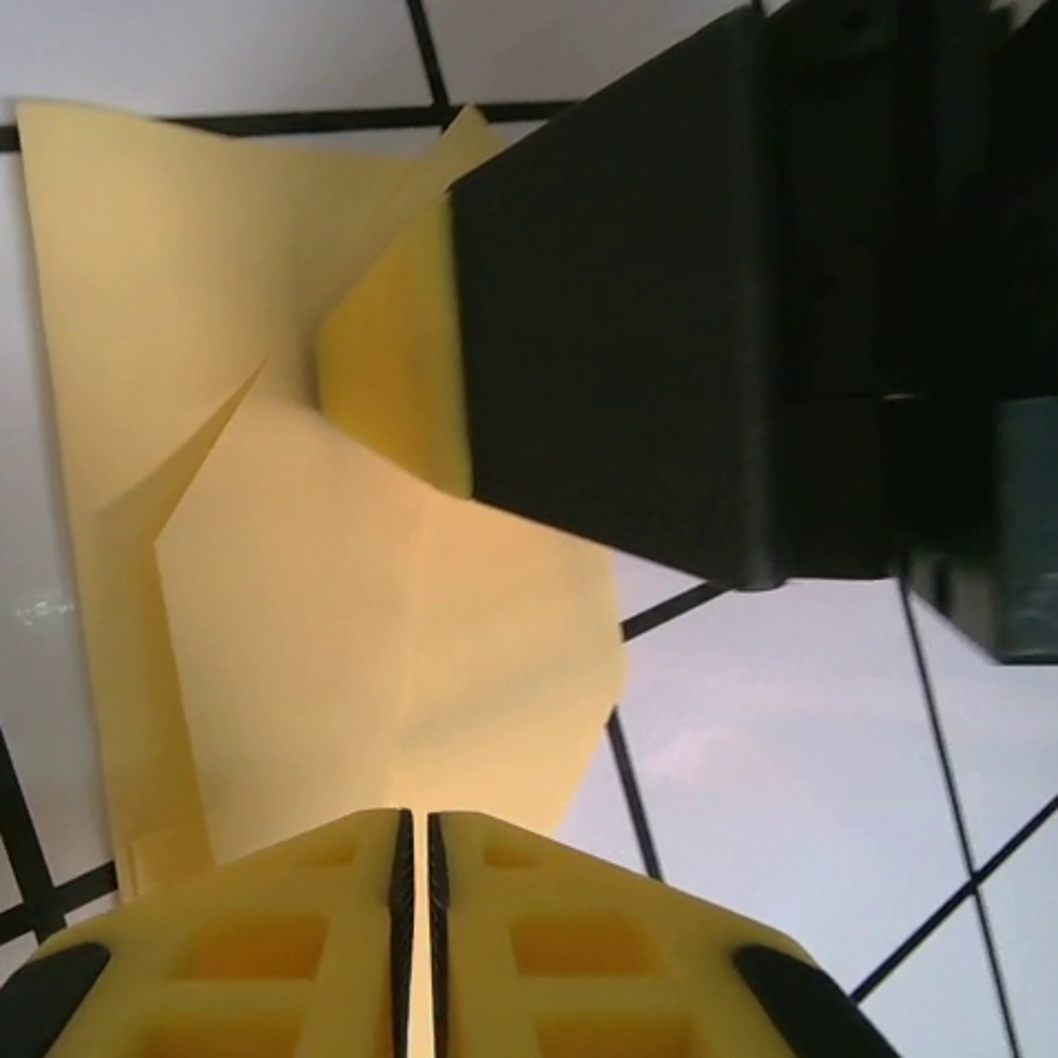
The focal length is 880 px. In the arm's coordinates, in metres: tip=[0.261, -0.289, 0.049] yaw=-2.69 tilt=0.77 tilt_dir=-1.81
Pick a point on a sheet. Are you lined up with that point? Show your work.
Sheet: pixel (348, 614)
Where the gripper would land, going straight down: (270, 789)
Gap right in the image ≈ 0.013 m
Gap up in the image ≈ 0.026 m
Image right, in the arm's axes = (cos(yaw), sin(yaw)) = (cos(-2.69), sin(-2.69)) = (-0.900, -0.436)
Image up, in the arm's axes = (-sin(yaw), cos(yaw)) = (0.436, -0.900)
Move = gap right · image right + gap up · image up = 0.013 · (-0.900, -0.436) + 0.026 · (0.436, -0.900) = (0.000, -0.029) m
Target = tip + move = (0.261, -0.289) + (0.000, -0.029) = (0.261, -0.318) m
Distance to move = √(0.000² + (-0.029)²) = 0.029 m
Lined up (within 0.02 m)? 0.029 ≥ 0.02, so no
